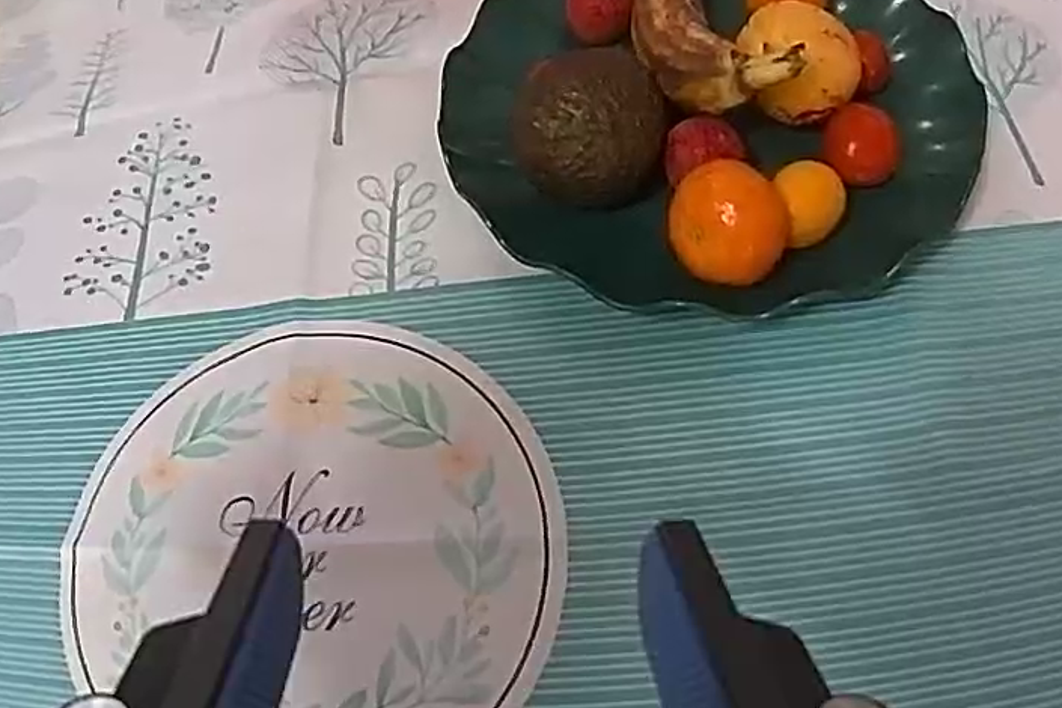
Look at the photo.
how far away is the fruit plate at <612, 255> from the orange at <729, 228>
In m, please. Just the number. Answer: 0.051
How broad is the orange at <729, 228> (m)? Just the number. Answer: 0.045
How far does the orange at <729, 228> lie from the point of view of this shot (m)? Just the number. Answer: 0.322
